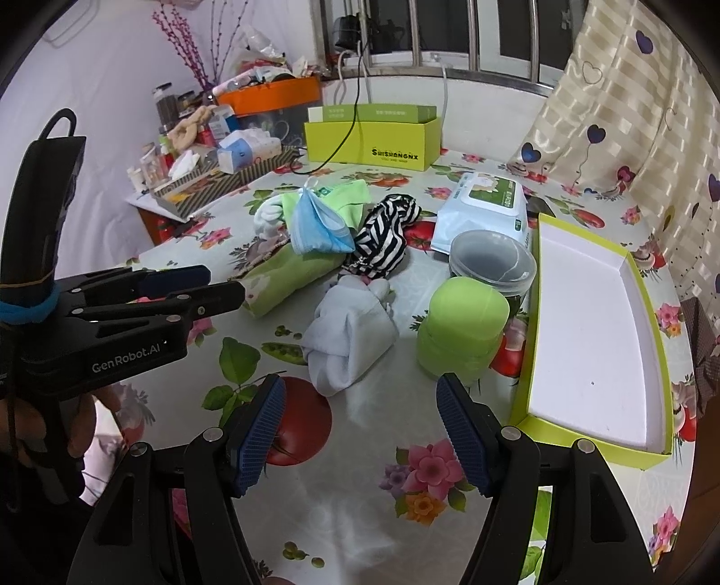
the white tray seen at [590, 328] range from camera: 20.0 cm
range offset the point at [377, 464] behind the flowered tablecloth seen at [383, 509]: 2.1 cm
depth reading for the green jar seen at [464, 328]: 14.5 cm
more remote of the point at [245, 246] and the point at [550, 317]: the point at [245, 246]
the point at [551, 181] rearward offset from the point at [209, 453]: 40.2 cm
